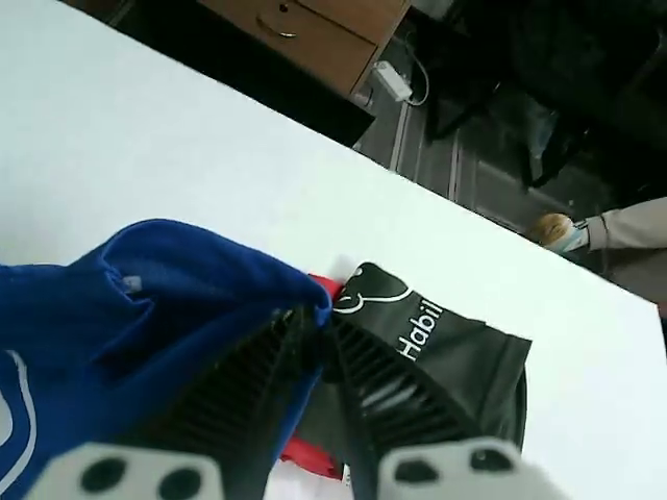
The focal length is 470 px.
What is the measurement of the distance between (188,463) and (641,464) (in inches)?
20.48

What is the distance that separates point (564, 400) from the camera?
44.5 centimetres

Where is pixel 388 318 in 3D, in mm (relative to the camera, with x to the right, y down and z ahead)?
(50, 61, 389)

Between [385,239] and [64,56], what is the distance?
0.325 meters

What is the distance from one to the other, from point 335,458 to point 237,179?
0.238 metres

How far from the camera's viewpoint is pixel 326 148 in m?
0.475

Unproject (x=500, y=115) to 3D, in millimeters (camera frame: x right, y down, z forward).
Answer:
(768, -575, 2111)

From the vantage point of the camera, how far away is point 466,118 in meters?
1.860

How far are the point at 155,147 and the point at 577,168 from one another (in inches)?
86.25

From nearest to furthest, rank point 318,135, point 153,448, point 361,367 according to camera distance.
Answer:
point 153,448 → point 361,367 → point 318,135

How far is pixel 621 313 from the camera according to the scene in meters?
0.536

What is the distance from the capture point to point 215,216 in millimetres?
389

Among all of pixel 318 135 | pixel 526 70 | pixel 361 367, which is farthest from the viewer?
pixel 526 70

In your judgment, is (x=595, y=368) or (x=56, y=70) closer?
(x=56, y=70)

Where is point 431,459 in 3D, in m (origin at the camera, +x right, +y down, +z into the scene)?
(0.017, 0.035, 0.076)

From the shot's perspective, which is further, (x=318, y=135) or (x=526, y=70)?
(x=526, y=70)

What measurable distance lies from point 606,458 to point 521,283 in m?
0.175

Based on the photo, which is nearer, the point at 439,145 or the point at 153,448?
the point at 153,448

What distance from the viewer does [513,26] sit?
1.589 meters

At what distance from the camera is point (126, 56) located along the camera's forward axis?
43.4 centimetres

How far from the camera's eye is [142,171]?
383mm

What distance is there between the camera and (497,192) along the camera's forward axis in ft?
6.120

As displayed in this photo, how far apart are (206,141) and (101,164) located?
9.0 cm
